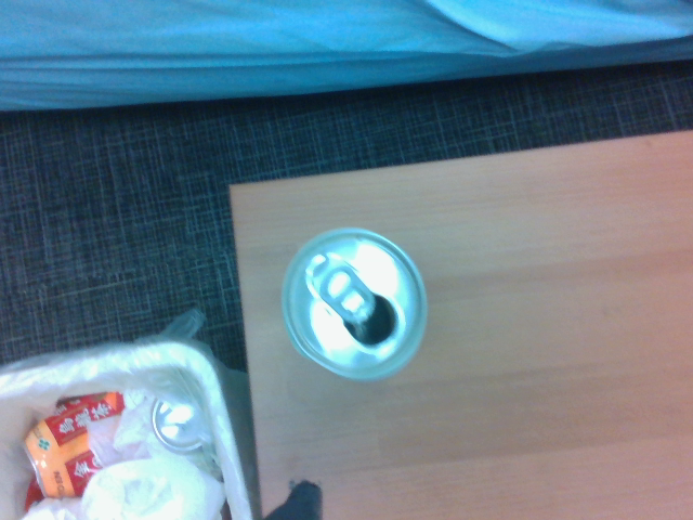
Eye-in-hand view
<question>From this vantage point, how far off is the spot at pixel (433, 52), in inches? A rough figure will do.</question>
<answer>Around 26 inches.</answer>
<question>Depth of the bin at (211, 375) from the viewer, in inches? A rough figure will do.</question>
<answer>Somewhere near 18 inches.</answer>
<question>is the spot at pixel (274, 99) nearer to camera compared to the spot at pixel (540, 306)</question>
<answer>No</answer>
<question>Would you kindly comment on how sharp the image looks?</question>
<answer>Somewhat soft and blurry.</answer>
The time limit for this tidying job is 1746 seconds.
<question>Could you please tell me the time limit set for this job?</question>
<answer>The time limit is 1746 seconds.</answer>
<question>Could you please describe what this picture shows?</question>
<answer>An opened drink can stands on a light wooden surface beside a lined bin holding wrappers and another can, with dark textured flooring and blue fabric behind.</answer>
